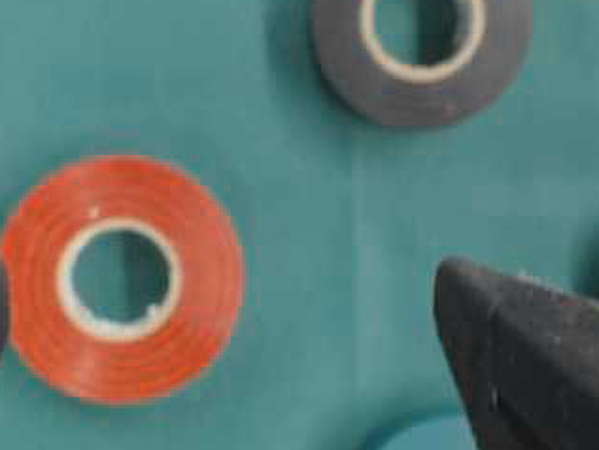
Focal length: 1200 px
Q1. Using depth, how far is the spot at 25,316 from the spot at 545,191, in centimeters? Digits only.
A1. 16.9

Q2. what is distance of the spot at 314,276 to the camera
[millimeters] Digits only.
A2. 385

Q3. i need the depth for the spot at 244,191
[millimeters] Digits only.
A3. 382

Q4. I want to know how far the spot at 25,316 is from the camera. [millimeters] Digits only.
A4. 358

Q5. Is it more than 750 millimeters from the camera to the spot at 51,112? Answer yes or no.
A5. no

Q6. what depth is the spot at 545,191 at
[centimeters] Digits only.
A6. 39.3

